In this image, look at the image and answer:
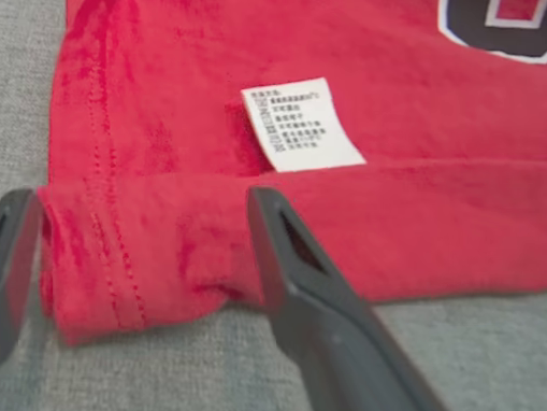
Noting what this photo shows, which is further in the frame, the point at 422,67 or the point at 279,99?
the point at 422,67

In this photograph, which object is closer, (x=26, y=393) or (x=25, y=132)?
(x=26, y=393)

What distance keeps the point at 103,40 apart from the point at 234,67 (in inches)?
1.72

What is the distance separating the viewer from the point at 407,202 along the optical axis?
0.151 m

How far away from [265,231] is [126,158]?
0.062 m

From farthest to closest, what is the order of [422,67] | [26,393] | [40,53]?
[422,67] → [40,53] → [26,393]

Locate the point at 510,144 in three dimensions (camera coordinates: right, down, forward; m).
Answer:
(0.070, -0.019, 0.176)

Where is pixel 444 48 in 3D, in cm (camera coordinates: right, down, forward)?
(5.7, -5.4, 19.2)

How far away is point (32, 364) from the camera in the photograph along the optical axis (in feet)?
0.358

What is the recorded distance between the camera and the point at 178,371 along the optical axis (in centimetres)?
11.9

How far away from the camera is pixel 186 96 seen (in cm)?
16.0

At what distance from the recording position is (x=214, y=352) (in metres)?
0.123

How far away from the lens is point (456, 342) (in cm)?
14.4

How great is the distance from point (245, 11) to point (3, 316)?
0.138 metres

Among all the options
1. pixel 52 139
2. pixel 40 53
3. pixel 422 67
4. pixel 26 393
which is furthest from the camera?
pixel 422 67

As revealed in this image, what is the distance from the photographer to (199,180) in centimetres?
12.9

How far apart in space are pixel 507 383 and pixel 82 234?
0.108m

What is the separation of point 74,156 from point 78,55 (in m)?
0.039

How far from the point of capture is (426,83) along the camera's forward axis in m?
0.185

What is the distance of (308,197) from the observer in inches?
5.57

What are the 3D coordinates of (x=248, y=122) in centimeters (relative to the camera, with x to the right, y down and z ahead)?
(-0.8, -2.6, 16.1)

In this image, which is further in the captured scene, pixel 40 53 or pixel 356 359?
pixel 40 53

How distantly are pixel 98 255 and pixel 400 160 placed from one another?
9.5 centimetres
